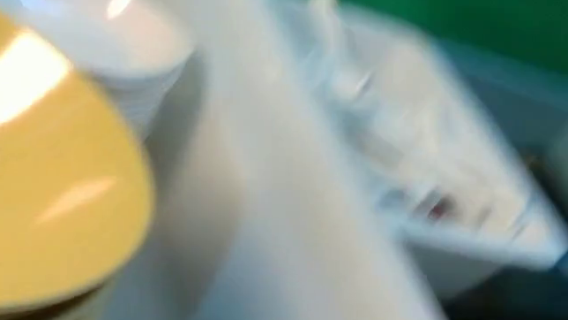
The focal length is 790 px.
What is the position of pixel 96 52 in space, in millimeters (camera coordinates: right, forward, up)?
(-110, 469, 63)

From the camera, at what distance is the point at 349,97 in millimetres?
583

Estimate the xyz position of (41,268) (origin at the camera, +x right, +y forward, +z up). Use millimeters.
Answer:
(-89, 289, -40)

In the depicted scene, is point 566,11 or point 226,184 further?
point 566,11

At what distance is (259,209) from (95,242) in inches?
5.64

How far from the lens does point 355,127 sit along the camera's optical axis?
58.3 centimetres

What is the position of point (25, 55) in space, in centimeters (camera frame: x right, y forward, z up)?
(-11.2, 34.6, 4.5)

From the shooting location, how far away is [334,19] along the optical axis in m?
0.69

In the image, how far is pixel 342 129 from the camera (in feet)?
1.90

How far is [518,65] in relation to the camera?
2.639 ft

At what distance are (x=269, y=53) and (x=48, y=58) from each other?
0.14m

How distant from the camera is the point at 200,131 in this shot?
498mm

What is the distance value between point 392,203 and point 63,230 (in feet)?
0.93

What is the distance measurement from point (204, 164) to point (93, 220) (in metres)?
0.19

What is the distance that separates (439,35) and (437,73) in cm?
8.6

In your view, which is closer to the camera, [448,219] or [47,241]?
[47,241]

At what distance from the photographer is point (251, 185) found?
42.9 centimetres

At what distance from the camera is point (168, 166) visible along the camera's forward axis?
52.6cm

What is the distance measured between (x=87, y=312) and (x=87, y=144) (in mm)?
85

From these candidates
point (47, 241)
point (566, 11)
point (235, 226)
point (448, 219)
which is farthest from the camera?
point (566, 11)

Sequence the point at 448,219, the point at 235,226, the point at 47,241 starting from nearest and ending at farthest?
the point at 47,241, the point at 235,226, the point at 448,219

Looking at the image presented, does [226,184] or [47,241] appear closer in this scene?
[47,241]

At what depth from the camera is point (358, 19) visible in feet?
2.35
